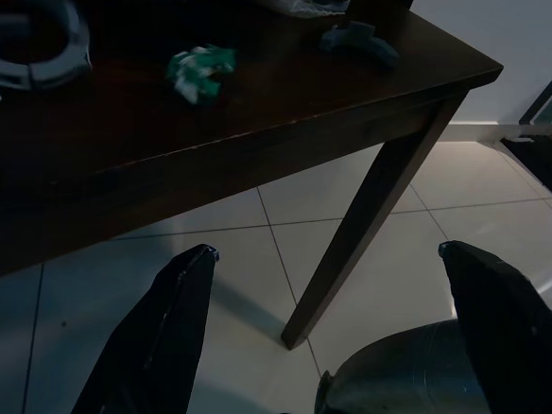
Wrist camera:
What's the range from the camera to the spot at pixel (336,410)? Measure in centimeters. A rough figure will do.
Roughly 42 centimeters from the viewpoint.
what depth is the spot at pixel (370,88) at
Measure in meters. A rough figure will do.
Depth: 0.31 meters.
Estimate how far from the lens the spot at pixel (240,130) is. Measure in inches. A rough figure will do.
Close to 9 inches.
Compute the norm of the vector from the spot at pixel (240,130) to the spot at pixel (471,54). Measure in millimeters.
About 323 millimeters apart.
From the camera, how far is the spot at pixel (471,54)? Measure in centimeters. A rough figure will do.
42 centimeters, roughly.
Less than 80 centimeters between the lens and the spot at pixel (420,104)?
Yes
